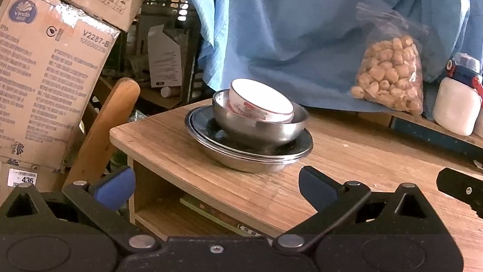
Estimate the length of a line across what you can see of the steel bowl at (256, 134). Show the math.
Actual size ≈ 10.8 cm
Opposite edges: (213, 113), (302, 130)
Size in pixels = √((302 − 213)² + (130 − 113)²) = 91 px
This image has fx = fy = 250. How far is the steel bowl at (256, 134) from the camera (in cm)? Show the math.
Distance from the camera = focal length × actual size / size in pixels = 250 × 10.8 / 91 = 29.7 cm
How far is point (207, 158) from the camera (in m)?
0.291
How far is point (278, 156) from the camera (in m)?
0.254
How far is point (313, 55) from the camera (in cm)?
56.0
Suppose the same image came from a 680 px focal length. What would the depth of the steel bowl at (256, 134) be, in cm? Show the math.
Distance from the camera = focal length × actual size / size in pixels = 680 × 10.8 / 91 = 80.7 cm
